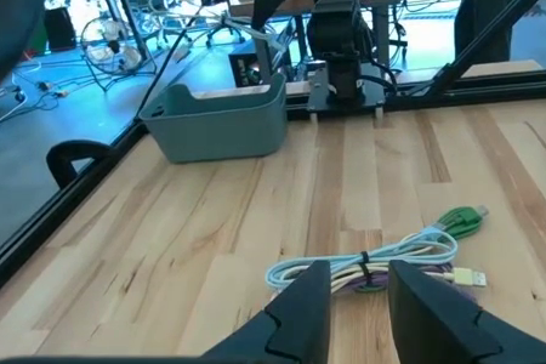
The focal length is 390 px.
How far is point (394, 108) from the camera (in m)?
0.661
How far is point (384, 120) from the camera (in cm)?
64.1
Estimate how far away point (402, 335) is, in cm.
9.2
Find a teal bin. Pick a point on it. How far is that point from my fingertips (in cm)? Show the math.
Where the fingertips would meet: at (361, 281), depth ≈ 11.0 cm
Teal bin: at (227, 128), depth ≈ 55.9 cm
Forward = object depth − fingertip depth = 55.9 − 11.0 = 44.9 cm
Right of the fingertips ≈ -14.9 cm
Down from the fingertips ≈ -13.9 cm
Distance = √(forward² + right² + down²) = √(44.9² + (-14.9)² + (-13.9)²) = 49.3 cm
